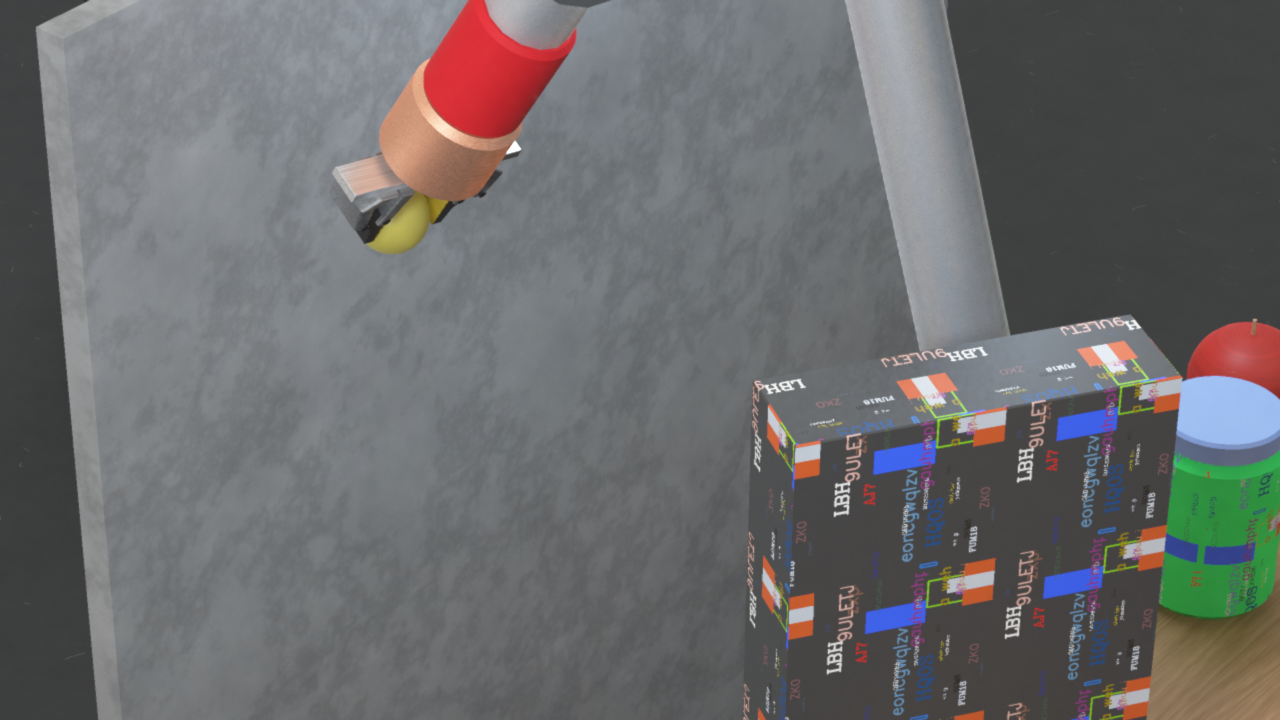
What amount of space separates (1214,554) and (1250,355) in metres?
0.190

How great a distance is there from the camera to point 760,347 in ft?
8.405

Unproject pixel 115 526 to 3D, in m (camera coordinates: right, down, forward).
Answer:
(-0.291, 0.093, 2.061)

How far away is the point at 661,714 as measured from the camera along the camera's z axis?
8.632 feet

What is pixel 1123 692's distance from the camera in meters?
1.871

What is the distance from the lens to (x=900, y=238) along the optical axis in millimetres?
1857

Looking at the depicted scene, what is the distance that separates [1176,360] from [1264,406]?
5.771ft

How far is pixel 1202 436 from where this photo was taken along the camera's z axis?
2064 mm

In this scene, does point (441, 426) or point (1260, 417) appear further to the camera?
point (441, 426)

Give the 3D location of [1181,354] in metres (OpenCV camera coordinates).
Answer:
(0.562, -0.006, 3.846)

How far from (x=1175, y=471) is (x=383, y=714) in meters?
0.558

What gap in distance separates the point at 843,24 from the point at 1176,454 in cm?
53.3

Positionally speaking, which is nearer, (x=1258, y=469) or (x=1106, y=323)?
(x=1106, y=323)

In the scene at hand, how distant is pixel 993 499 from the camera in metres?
1.776

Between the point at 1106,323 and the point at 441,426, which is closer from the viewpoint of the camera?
the point at 1106,323

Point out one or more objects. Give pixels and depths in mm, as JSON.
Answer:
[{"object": "jar", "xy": [1223, 500], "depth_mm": 2072}]

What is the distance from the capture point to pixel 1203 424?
6.804ft

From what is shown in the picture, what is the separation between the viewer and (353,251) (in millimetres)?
2148
